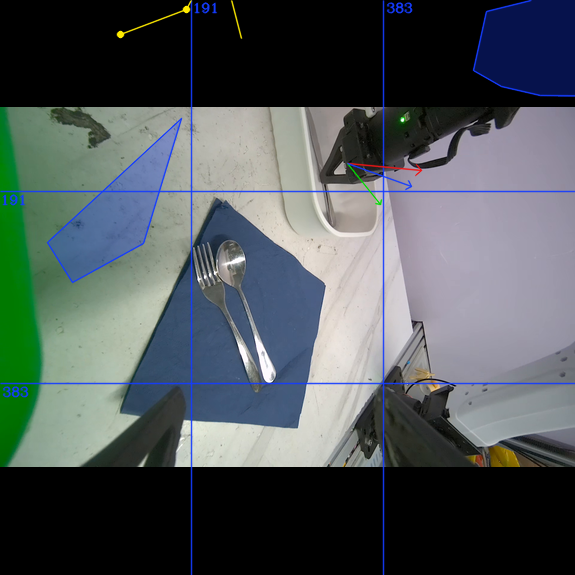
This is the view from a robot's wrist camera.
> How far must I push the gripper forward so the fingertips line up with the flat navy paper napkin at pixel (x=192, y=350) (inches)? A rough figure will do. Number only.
3
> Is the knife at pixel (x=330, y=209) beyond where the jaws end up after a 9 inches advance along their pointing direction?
Yes.
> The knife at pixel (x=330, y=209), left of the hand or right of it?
right
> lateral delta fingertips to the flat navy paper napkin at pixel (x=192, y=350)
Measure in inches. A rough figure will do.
3 to the left
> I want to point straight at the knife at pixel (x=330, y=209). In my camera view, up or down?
up
